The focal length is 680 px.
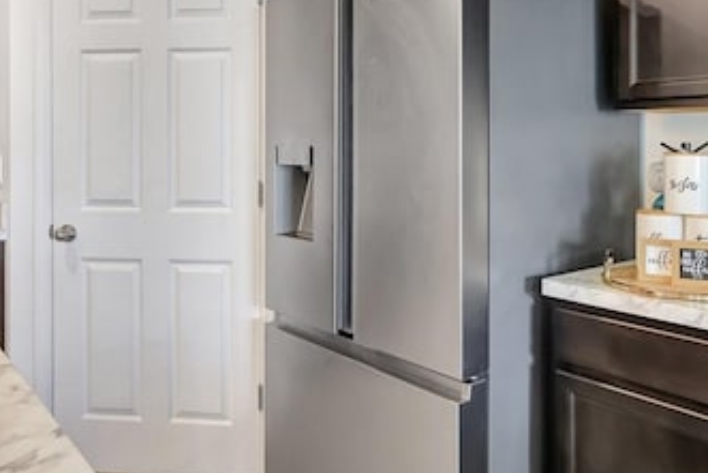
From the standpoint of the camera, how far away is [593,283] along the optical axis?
178 cm

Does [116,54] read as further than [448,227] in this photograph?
Yes

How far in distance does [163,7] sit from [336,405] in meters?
1.62

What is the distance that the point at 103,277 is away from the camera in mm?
2748

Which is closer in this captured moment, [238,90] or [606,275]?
[606,275]

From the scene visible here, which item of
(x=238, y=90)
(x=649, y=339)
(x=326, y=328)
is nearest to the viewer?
(x=649, y=339)

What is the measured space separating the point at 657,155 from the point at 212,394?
185 centimetres

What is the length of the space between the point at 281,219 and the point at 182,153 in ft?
1.92

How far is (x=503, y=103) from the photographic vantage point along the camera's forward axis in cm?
172

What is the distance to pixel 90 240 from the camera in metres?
2.74

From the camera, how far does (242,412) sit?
273cm

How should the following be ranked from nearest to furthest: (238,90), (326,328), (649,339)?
(649,339) → (326,328) → (238,90)

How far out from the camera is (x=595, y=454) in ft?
5.90

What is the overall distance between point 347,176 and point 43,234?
1.41 metres

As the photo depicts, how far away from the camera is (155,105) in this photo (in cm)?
265

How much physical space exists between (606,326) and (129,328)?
1831mm

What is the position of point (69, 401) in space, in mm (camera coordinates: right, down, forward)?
(-1114, 636, 2802)

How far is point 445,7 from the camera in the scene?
1.63 metres

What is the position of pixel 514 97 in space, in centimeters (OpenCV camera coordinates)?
(42, -36, 174)

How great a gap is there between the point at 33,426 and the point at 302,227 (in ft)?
4.54

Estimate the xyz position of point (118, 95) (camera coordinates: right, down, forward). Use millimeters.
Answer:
(-919, -558, 2663)

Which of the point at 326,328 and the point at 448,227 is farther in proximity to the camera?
the point at 326,328

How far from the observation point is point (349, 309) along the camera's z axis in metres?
2.07
